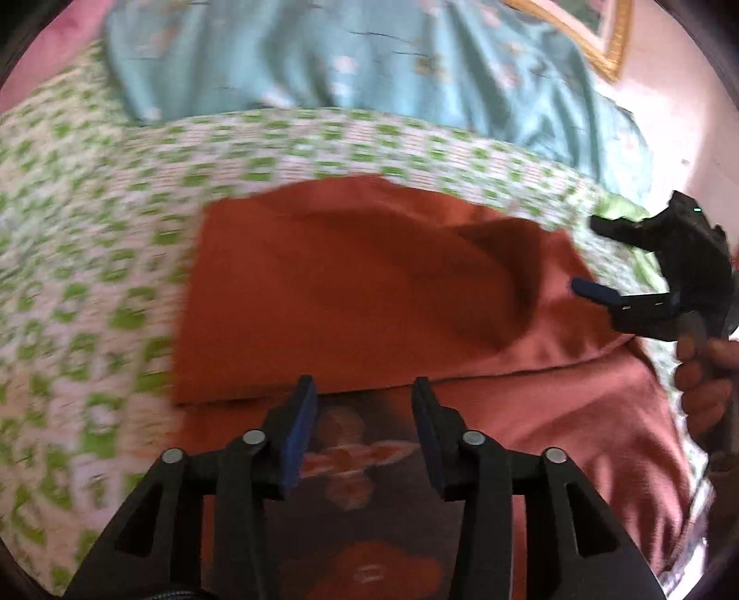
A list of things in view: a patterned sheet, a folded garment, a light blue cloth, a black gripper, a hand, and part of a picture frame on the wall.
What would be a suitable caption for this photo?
A partly folded reddish garment lies on a patterned sheet, with black grippers reaching in from the bottom and the right.
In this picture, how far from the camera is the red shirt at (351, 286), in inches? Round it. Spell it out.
eight inches
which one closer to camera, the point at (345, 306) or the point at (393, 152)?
the point at (345, 306)
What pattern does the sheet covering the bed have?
It has a repeating pattern of small green blocky shapes on a white background.
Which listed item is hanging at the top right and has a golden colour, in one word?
Frame
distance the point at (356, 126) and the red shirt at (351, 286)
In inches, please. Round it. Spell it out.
twelve inches
